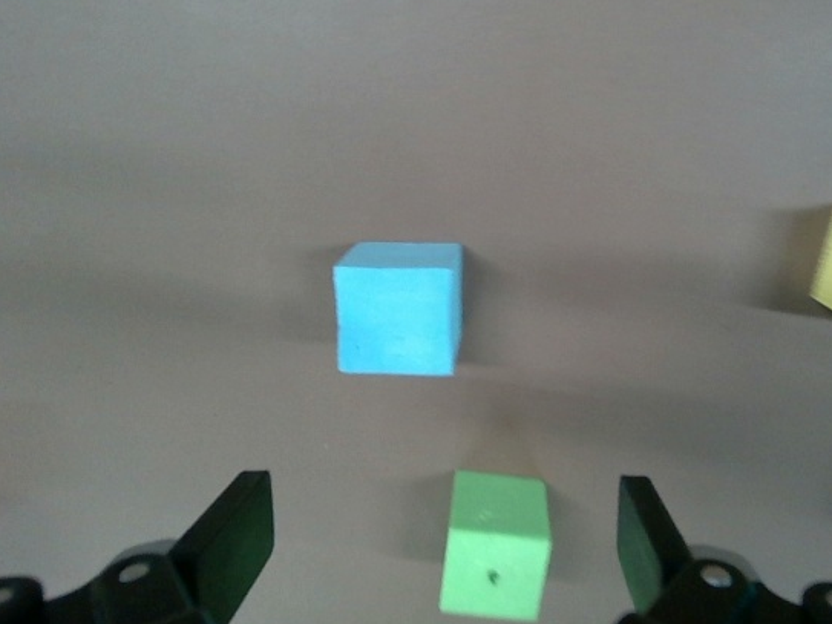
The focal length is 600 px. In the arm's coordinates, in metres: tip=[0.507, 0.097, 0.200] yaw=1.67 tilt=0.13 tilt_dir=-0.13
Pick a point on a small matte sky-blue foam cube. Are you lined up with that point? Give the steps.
Small matte sky-blue foam cube: at (399, 289)
Going straight down, the gripper lands at: (478, 287)
Error right in the picture: about -0.038 m
Error up in the picture: about 0.017 m
Picture right, in the arm's axes = (cos(yaw), sin(yaw)) = (cos(1.67), sin(1.67)) = (-0.099, 0.995)
Picture up, in the arm's axes = (-sin(yaw), cos(yaw)) = (-0.995, -0.099)
Move = error right * picture right + error up * picture up = -0.038 * (-0.099, 0.995) + 0.017 * (-0.995, -0.099) = (-0.013, -0.039) m
Target = tip + move = (0.507, 0.097) + (-0.013, -0.039) = (0.494, 0.058) m
Length of the move = sqrt((-0.013)^2 + (-0.039)^2) = 0.041 m
Lined up (within 0.02 m)? 0.041 >= 0.02, so no
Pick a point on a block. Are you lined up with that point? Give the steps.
Block: at (497, 552)
Going straight down, the gripper lands at: (478, 287)
Error right in the picture: about 0.012 m
Error up in the picture: about -0.146 m
Picture right, in the arm's axes = (cos(yaw), sin(yaw)) = (cos(1.67), sin(1.67)) = (-0.099, 0.995)
Picture up, in the arm's axes = (-sin(yaw), cos(yaw)) = (-0.995, -0.099)
Move = error right * picture right + error up * picture up = 0.012 * (-0.099, 0.995) + (-0.146) * (-0.995, -0.099) = (0.144, 0.026) m
Target = tip + move = (0.507, 0.097) + (0.144, 0.026) = (0.651, 0.123) m
Length of the move = sqrt(0.144^2 + 0.026^2) = 0.146 m
Lined up (within 0.02 m)? 0.146 >= 0.02, so no
